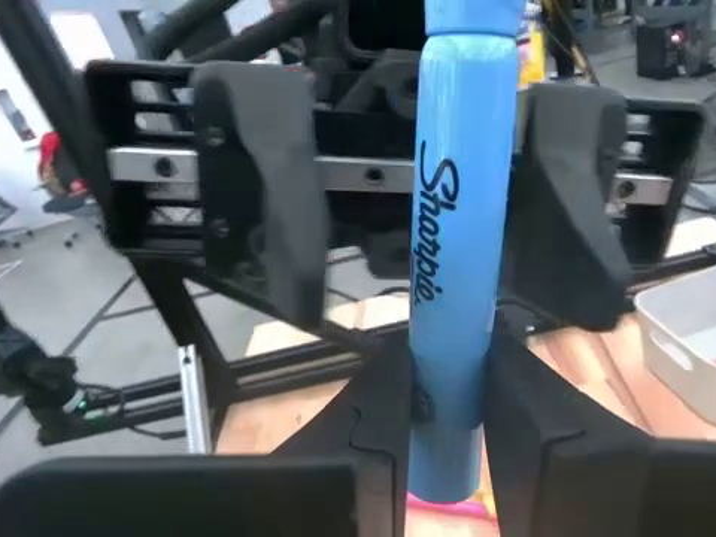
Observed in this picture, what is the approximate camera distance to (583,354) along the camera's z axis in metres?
0.56

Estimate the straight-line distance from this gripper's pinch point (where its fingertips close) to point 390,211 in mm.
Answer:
62

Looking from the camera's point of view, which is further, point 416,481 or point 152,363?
point 152,363

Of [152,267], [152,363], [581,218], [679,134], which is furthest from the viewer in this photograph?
[152,363]

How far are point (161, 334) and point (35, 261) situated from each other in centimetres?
271.3

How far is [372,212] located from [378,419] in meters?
0.10

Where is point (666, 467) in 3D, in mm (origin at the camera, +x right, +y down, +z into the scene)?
(26, 17, 38)

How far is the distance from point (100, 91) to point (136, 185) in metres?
0.03

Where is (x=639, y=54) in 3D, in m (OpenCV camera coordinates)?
(2.758, -2.098, 4.530)

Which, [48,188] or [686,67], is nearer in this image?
[686,67]

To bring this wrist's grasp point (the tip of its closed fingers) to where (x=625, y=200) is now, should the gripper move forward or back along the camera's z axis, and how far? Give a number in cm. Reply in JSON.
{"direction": "forward", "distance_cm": 4.4}

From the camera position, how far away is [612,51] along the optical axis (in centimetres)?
527.6

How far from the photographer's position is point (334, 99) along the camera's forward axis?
154 mm

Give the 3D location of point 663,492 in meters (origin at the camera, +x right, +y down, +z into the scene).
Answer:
(0.026, 0.019, 0.039)

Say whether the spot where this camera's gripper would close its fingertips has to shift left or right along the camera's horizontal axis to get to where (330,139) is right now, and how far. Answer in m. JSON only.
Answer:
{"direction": "left", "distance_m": 0.026}

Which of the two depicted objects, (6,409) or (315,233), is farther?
(6,409)

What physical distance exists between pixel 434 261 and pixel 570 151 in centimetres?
5.9

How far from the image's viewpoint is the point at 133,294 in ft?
10.83

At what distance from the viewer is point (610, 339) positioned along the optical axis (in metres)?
0.57

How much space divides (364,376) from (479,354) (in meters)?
0.02

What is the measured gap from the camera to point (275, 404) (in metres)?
0.65

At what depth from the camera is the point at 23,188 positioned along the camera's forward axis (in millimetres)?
4911

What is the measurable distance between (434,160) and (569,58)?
1.28 metres

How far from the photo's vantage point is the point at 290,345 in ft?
2.45

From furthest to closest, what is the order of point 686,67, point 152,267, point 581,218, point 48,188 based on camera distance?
point 48,188 → point 686,67 → point 152,267 → point 581,218

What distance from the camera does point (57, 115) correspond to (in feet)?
1.64

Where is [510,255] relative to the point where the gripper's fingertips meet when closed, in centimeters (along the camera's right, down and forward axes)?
(2.4, -2.3, 2.3)
